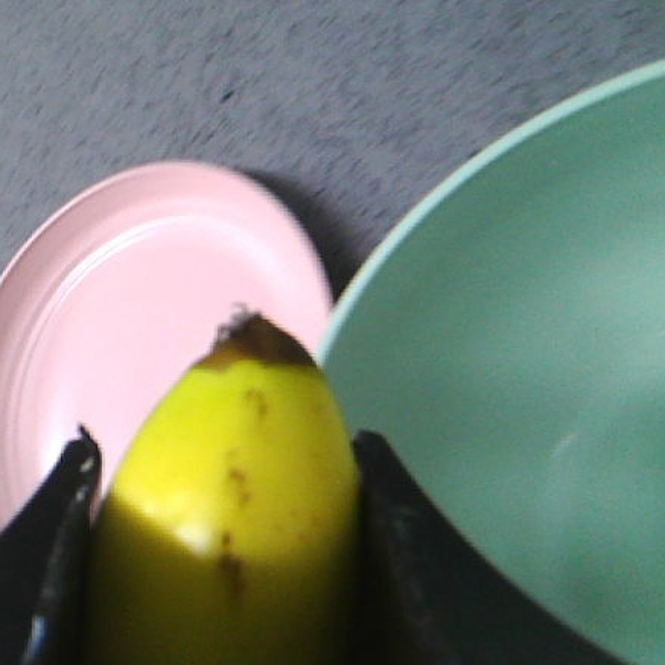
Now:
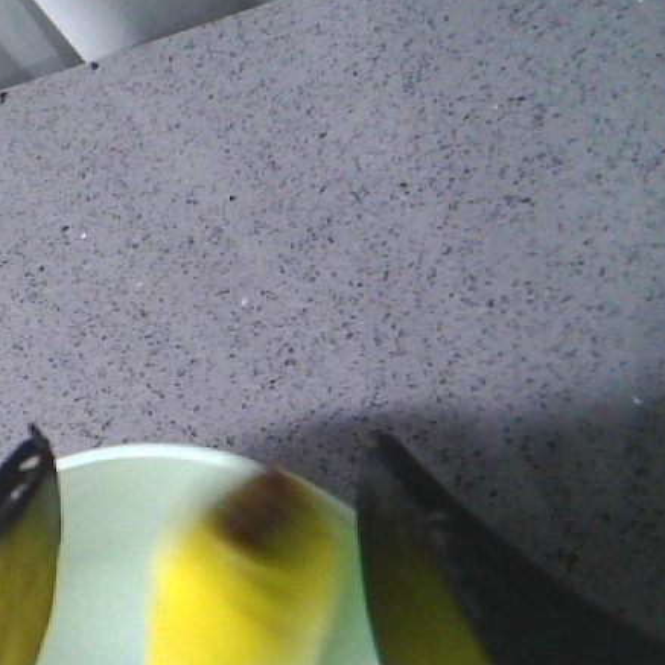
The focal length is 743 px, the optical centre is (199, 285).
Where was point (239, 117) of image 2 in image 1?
out of view
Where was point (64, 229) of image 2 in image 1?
out of view
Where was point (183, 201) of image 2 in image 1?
out of view
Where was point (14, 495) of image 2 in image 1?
on the gripper
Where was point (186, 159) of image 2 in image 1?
out of view
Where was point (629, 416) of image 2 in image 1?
out of view
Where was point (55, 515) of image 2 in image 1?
on the gripper
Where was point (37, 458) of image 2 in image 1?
on the gripper
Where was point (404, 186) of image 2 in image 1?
out of view
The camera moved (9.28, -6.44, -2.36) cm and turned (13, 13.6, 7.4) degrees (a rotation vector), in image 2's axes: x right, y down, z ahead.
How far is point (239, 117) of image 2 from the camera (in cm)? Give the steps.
Same point in image 1: out of view, so can't triangulate
Depth by eye ≈ 35.4 cm
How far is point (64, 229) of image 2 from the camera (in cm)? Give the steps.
Same point in image 1: out of view, so can't triangulate
Depth by eye ≈ 37.2 cm
